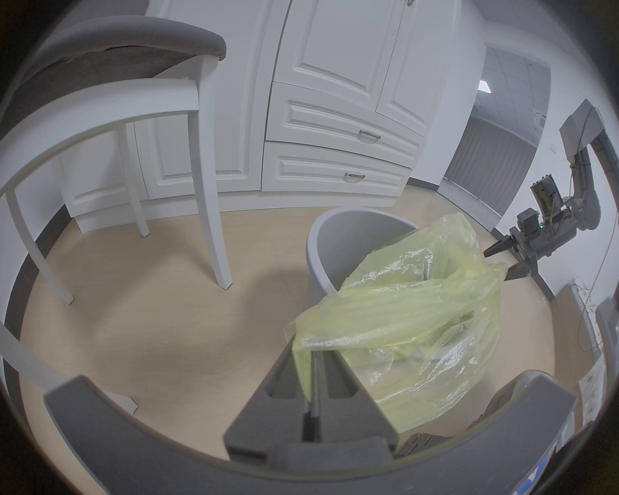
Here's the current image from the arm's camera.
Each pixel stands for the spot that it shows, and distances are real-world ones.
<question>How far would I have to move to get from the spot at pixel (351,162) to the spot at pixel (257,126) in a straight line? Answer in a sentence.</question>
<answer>The 3D distance between the spot at pixel (351,162) and the spot at pixel (257,126) comes to 0.391 m.</answer>
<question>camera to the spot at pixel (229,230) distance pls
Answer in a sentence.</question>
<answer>Measured from the camera, the spot at pixel (229,230) is 0.516 m away.</answer>
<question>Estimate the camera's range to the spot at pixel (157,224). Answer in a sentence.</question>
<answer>The distance from the camera to the spot at pixel (157,224) is 0.465 m.</answer>
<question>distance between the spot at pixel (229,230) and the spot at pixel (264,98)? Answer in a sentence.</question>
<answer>The distance from the spot at pixel (229,230) to the spot at pixel (264,98) is 0.424 m.</answer>
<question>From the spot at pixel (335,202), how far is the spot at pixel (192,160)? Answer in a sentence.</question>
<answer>distance from the spot at pixel (335,202) to the spot at pixel (192,160) is roughly 0.659 m</answer>
